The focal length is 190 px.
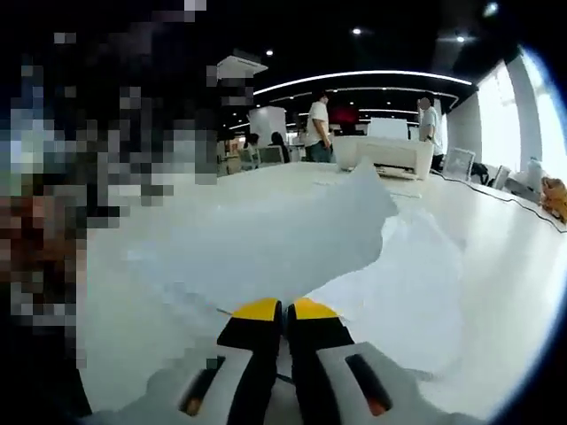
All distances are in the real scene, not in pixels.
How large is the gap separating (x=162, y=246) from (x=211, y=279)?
0.384 feet

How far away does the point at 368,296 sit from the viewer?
122 millimetres

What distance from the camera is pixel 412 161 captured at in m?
0.58

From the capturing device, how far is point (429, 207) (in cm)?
28.7

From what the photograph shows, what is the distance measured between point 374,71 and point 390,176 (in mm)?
3745

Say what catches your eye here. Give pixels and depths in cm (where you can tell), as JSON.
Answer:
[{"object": "papers", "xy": [403, 292], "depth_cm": 11.6}, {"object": "white printer", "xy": [383, 155], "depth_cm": 64.1}, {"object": "top sheet", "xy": [283, 235]}]

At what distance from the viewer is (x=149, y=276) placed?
151 millimetres

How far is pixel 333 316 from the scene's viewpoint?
0.08 metres

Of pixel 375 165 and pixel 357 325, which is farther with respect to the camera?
pixel 375 165

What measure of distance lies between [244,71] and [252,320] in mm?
3763

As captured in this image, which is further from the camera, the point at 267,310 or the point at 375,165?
the point at 375,165

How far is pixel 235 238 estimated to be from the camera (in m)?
0.23

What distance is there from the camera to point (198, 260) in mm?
182

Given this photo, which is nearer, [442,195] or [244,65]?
[442,195]

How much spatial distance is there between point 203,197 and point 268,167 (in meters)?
0.58

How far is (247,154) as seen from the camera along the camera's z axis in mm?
3327

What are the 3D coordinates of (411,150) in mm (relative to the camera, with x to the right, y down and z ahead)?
(477, -245, 549)

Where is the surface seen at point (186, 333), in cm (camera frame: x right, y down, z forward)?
(-6.7, 8.1, 9.5)
